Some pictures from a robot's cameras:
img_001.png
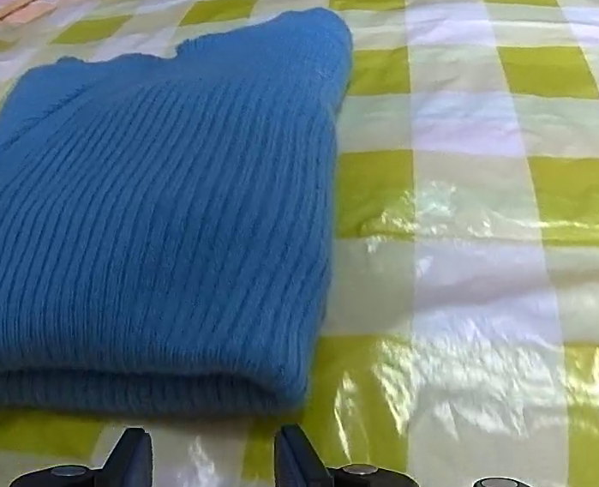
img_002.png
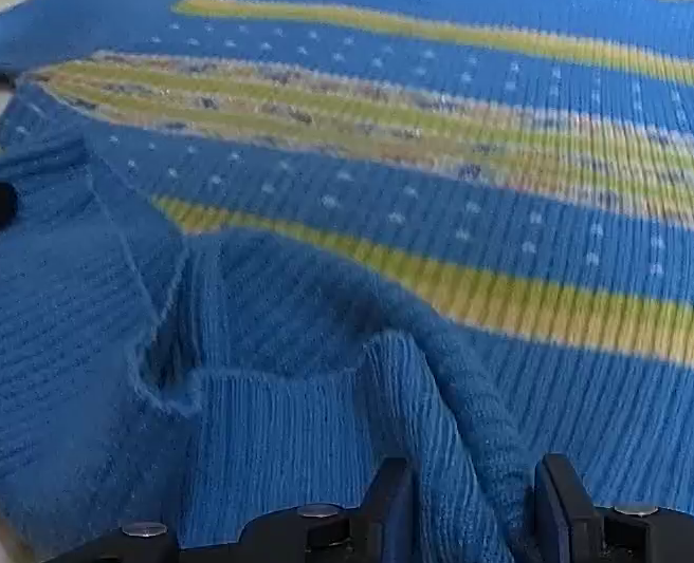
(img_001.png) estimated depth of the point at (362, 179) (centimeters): 29
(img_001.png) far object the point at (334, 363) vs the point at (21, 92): point at (21, 92)
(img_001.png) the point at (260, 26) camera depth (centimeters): 35
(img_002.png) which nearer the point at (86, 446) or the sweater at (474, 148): point at (86, 446)
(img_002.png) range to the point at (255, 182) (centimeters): 29
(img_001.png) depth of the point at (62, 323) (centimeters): 21
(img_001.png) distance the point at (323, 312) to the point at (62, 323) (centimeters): 9
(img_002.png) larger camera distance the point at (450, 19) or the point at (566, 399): point at (450, 19)
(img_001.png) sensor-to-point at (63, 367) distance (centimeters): 21
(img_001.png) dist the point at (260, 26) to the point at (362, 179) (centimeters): 12
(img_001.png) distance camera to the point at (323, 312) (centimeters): 23
